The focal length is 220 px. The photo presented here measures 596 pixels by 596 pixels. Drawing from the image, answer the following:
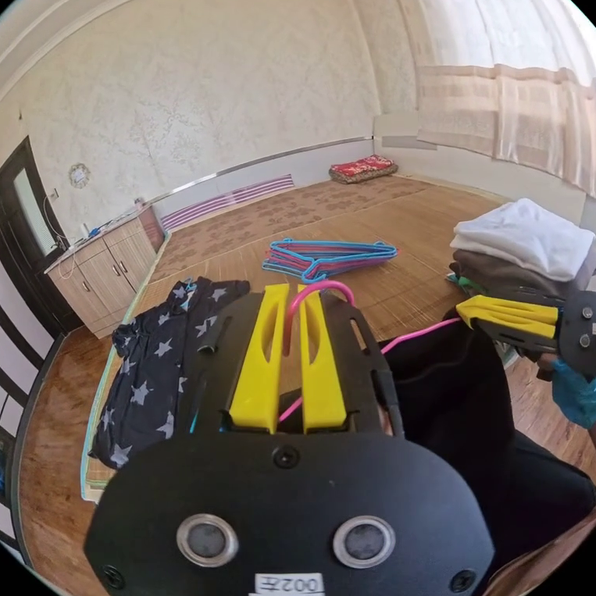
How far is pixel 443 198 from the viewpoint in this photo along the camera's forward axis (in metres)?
1.047

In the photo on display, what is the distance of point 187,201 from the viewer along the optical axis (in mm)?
1612

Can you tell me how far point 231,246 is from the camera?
1.109 meters

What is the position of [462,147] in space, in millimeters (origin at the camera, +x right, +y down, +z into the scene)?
(1122, -991, 1019)

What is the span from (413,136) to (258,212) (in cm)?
142.7

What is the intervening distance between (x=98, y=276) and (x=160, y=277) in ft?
2.953

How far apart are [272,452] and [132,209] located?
2.068 m

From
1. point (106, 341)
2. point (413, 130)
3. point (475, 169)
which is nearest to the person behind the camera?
point (475, 169)

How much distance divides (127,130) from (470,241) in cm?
222.6

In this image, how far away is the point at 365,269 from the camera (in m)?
0.693

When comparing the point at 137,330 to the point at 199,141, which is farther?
the point at 199,141

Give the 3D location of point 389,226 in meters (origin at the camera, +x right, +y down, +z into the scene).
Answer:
(0.410, -0.312, 0.903)

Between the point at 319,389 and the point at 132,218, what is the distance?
172.1cm

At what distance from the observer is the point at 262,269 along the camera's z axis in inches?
32.90

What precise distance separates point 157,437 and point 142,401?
5.38 inches

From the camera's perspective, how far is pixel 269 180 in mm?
1734

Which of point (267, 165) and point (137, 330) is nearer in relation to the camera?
point (137, 330)

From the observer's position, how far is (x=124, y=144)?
116.1 centimetres

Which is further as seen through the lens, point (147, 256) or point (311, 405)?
point (147, 256)

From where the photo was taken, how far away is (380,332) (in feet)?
1.593

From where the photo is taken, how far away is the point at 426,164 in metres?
1.362

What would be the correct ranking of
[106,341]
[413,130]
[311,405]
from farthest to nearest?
[106,341]
[413,130]
[311,405]

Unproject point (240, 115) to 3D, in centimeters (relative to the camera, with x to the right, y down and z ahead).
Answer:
(-46.2, -145.9, 136.8)
